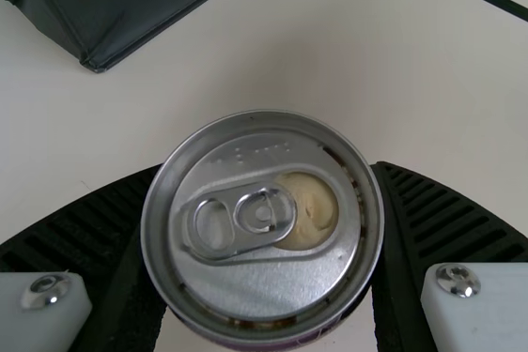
the can seen at (239, 273) range from camera (centimeters) = 8.4
the can seen at (239, 273) aperture needed (centimeters) = 5.7
